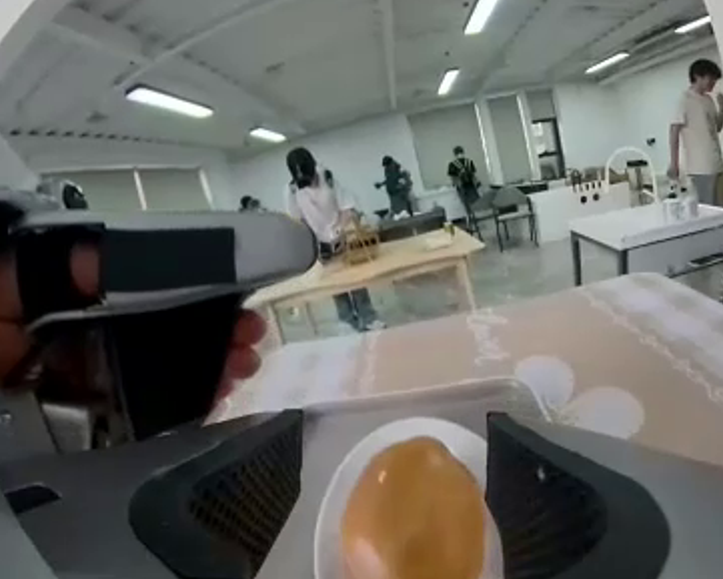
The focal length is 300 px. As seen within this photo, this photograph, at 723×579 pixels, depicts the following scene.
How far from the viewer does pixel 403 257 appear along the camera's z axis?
169.4 cm

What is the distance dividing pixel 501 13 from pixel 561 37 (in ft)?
4.678

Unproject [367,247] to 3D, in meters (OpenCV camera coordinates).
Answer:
(0.037, -0.261, 1.863)

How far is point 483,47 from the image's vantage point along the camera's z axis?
3.261 metres

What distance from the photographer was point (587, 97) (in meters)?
4.275

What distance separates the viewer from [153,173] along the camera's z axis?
4.043m

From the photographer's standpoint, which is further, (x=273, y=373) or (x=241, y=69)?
(x=241, y=69)

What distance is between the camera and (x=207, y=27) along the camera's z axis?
1.781 metres

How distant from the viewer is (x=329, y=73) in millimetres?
3295

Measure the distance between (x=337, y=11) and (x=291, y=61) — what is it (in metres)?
0.933

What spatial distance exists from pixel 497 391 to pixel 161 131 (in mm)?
5003

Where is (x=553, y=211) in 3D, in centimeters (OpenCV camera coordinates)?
(242.5, -96.9, 332.6)

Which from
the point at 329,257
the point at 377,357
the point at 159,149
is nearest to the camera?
the point at 377,357

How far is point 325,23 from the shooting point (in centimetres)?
219.0

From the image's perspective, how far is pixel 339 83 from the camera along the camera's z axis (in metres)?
3.666

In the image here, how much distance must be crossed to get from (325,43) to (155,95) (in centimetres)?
173.5
